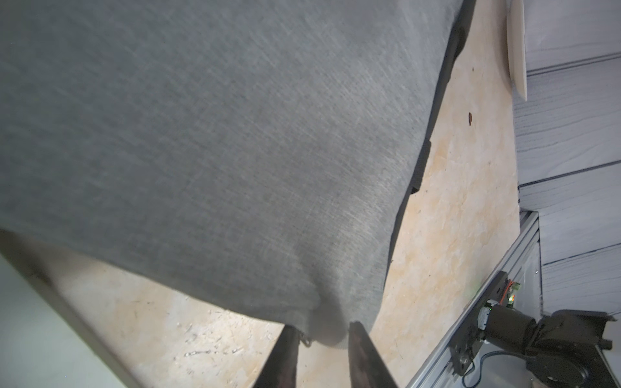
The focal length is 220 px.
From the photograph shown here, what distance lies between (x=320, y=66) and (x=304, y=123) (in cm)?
2.4

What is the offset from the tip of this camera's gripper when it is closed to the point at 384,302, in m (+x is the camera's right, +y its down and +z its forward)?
(0.079, 0.060, 0.151)

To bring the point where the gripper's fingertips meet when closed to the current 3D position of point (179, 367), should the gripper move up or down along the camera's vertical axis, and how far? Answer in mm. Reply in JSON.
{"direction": "down", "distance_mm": 47}

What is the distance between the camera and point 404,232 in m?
0.261

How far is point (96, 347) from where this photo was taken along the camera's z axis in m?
0.111

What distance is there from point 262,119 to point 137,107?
0.128ft

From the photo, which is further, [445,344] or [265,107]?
[445,344]

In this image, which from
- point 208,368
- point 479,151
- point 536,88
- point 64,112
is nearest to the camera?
point 64,112

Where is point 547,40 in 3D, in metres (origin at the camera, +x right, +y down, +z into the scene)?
(0.422, -0.269, 0.392)

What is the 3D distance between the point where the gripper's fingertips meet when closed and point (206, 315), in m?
0.087

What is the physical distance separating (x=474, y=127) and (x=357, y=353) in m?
0.383

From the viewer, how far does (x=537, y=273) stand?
54.9 cm

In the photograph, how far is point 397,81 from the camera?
118mm

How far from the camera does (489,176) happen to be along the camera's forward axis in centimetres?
38.0

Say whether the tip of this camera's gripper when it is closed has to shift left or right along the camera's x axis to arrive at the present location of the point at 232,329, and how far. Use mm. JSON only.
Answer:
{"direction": "left", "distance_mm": 57}

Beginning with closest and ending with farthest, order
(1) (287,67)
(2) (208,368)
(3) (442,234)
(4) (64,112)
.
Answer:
(4) (64,112) → (1) (287,67) → (2) (208,368) → (3) (442,234)

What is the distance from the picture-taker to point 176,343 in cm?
13.2

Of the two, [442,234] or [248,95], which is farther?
[442,234]

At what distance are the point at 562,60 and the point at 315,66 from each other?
568 millimetres

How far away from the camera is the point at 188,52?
72mm

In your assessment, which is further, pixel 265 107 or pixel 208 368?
pixel 208 368

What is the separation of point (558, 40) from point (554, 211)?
0.332 meters

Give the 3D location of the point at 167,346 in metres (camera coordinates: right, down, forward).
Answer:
(-0.088, 0.083, 0.130)

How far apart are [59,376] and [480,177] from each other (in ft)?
1.596

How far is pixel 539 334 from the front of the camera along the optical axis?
0.993 ft

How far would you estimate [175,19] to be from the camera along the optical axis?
0.235ft

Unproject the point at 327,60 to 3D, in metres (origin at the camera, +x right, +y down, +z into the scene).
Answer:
(0.006, -0.055, 0.092)
